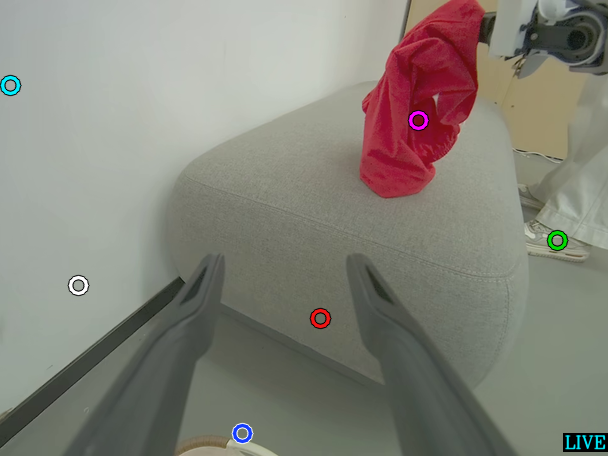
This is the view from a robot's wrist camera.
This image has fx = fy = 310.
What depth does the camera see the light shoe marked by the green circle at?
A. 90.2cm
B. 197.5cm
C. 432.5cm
A.
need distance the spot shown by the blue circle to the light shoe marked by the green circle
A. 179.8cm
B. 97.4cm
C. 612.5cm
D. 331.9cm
B.
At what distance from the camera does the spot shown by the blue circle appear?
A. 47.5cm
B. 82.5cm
A.
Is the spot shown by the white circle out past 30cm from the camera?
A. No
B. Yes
B.
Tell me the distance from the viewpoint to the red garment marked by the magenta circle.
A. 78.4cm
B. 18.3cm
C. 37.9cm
C.
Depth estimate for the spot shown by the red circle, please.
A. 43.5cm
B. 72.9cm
A.
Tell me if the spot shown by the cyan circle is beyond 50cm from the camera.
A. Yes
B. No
B.
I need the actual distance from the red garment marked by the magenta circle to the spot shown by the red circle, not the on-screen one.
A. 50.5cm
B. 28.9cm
B.
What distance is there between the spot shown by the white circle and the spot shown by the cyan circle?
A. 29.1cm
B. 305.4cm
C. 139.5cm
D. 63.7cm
A.
